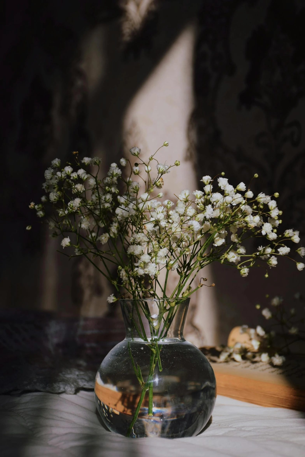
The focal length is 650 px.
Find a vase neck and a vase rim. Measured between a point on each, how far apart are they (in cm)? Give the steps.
Vase neck: pixel (154, 319), depth ~ 53.3 cm
Vase rim: pixel (152, 299), depth ~ 52.8 cm
Gap across the image ~ 1.7 cm
Depth gap = 53.3 - 52.8 = 0.5 cm
Total distance = sqrt(gap across the image**2 + depth gap**2) = sqrt(1.7**2 + 0.5**2) = 1.8 cm
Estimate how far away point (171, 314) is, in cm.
53.9
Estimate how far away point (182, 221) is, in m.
0.533
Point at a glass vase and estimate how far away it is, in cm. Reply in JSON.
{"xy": [155, 375], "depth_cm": 52.2}
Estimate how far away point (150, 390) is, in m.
0.518
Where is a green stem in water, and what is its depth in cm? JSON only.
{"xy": [137, 410], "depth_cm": 51.8}
